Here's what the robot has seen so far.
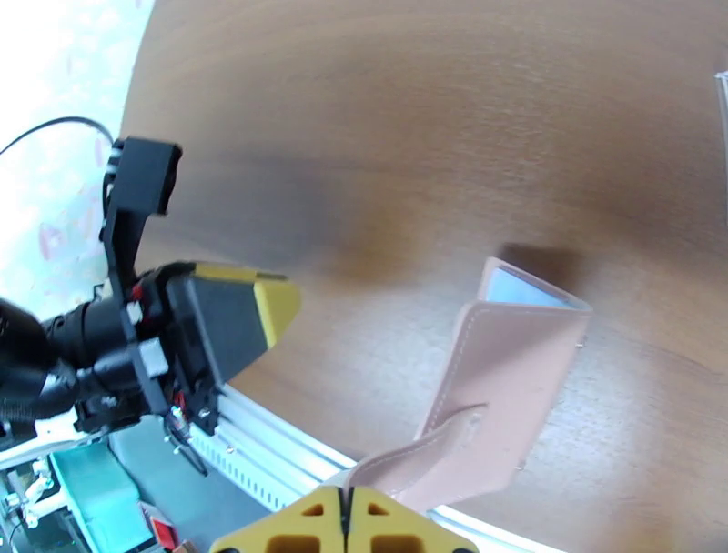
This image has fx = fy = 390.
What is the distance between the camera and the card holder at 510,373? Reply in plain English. From where the picture was taken, the card holder at 510,373 is about 0.137 metres away.
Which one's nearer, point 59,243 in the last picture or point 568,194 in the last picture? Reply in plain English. Of point 59,243 in the last picture and point 568,194 in the last picture, nearest the camera position is point 568,194 in the last picture.
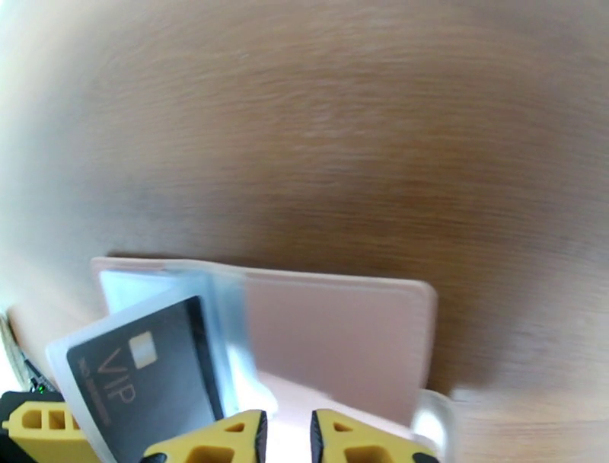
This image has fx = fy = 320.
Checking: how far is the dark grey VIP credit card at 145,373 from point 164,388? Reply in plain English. Between the dark grey VIP credit card at 145,373 and point 164,388, the distance is 0.011 metres.
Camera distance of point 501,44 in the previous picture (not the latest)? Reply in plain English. The z-distance from the camera to point 501,44 in the previous picture (not the latest) is 0.190 metres.
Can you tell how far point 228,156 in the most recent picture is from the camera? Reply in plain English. From where the picture was taken, point 228,156 in the most recent picture is about 0.101 metres away.
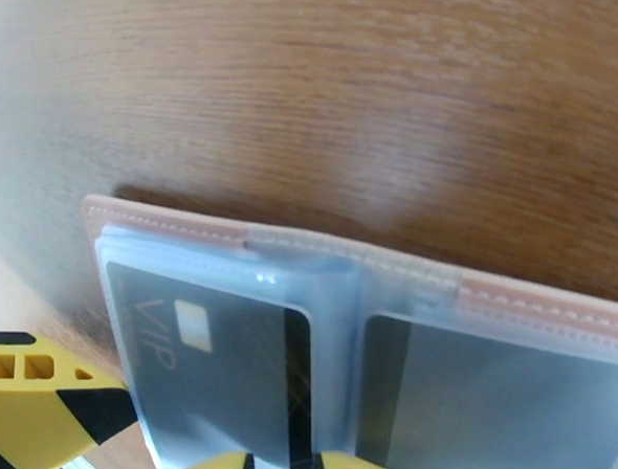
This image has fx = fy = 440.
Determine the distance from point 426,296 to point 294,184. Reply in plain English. A string stretched from point 426,296 to point 294,184 would measure 0.032 metres.
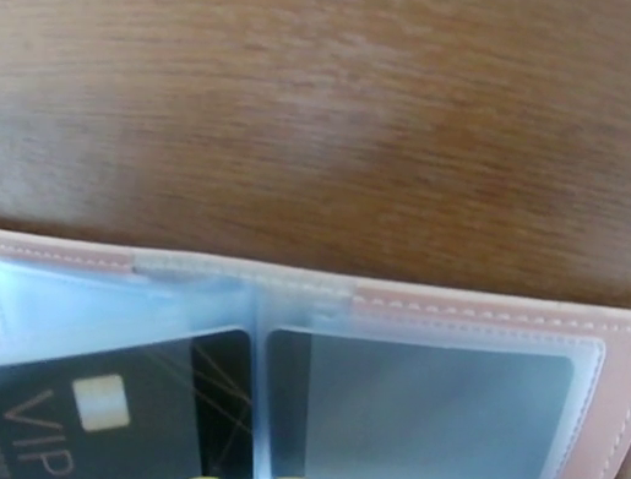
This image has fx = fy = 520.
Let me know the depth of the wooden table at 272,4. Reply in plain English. The z-distance from the camera to the wooden table at 272,4 is 0.077 metres.
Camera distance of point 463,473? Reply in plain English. Looking through the camera, point 463,473 is about 0.092 metres away.
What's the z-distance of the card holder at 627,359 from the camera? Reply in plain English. The range from the camera to the card holder at 627,359 is 0.078 metres.
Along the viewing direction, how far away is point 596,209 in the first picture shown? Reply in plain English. Point 596,209 in the first picture shown has a depth from the camera of 0.182 metres.
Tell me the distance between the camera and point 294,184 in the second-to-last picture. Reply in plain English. Point 294,184 in the second-to-last picture is at a depth of 0.083 metres.
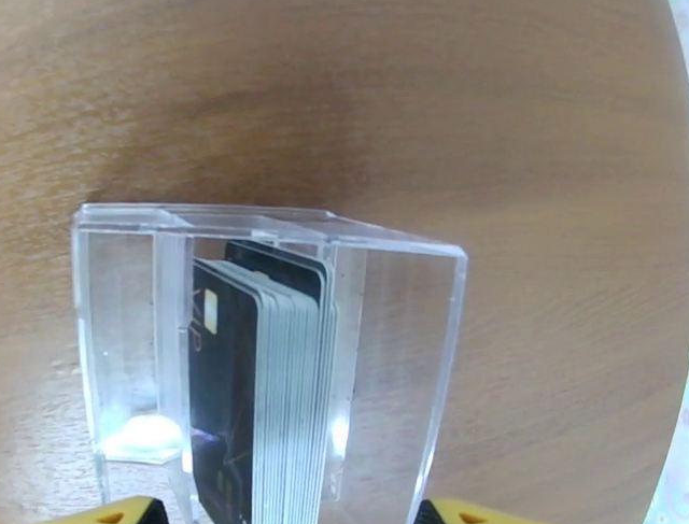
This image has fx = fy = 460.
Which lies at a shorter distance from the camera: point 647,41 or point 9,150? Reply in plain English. Comparing point 647,41 and point 9,150, the smaller distance from the camera belongs to point 9,150.
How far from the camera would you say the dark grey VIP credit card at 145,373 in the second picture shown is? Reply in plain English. The scene depth at the dark grey VIP credit card at 145,373 in the second picture shown is 0.092 metres.
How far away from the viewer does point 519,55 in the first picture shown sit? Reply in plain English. Point 519,55 in the first picture shown appears at a camera distance of 0.186 metres.
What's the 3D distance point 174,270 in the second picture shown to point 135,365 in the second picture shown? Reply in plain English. The vector from point 174,270 in the second picture shown to point 135,365 in the second picture shown has a length of 0.046 metres.
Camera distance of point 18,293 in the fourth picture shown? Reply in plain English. Looking through the camera, point 18,293 in the fourth picture shown is about 0.109 metres away.
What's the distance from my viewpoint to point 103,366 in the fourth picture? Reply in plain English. Seen from the camera, point 103,366 in the fourth picture lies at a depth of 0.075 metres.
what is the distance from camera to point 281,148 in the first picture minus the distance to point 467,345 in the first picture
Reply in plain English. Seen from the camera, point 281,148 in the first picture lies further off than point 467,345 in the first picture by about 0.178 metres.
